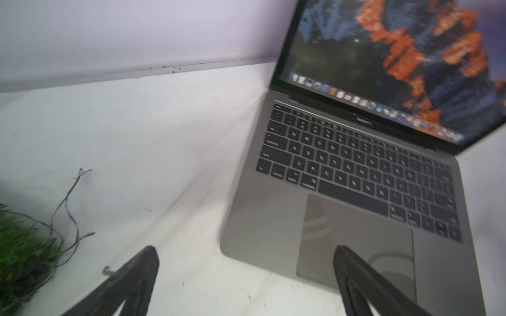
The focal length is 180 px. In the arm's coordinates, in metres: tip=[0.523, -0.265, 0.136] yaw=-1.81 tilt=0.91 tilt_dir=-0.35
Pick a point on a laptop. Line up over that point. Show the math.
Laptop: at (385, 94)
Where the gripper would land: (235, 250)
Offset right in the image ~ 0.190 m
Offset up in the image ~ 0.172 m
Image right, in the arm's axes = (cos(yaw), sin(yaw)) = (cos(-1.81), sin(-1.81)) = (-0.237, -0.972)
Image up, in the arm's axes = (-sin(yaw), cos(yaw)) = (0.972, -0.237)
Move = offset right * image right + offset up * image up = 0.190 * (-0.237, -0.972) + 0.172 * (0.972, -0.237) = (0.122, -0.225) m
Target = tip + move = (0.523, -0.265) + (0.122, -0.225) = (0.645, -0.490) m
Distance to move = sqrt(0.122**2 + (-0.225)**2) = 0.256 m
Lined up before the move (within 0.02 m)? 0.256 >= 0.02, so no
